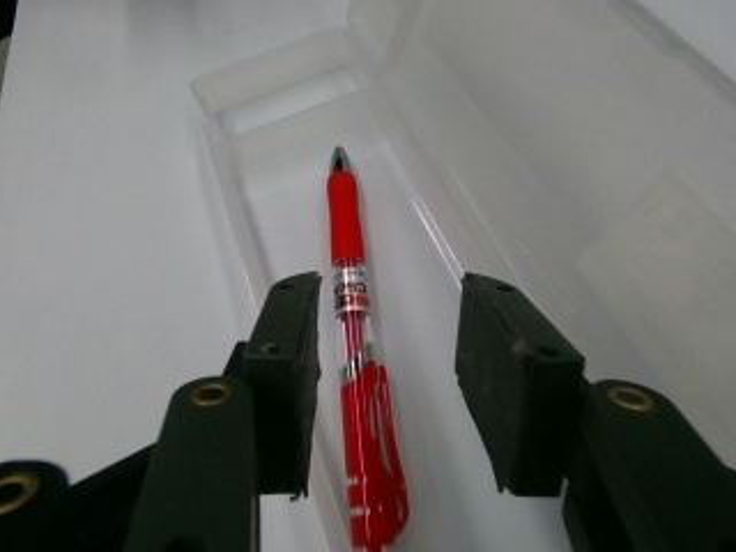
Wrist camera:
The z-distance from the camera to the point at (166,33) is 260 mm.
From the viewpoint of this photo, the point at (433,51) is 229 mm away.
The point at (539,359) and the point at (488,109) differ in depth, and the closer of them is the point at (539,359).
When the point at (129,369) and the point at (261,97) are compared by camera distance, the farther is the point at (261,97).
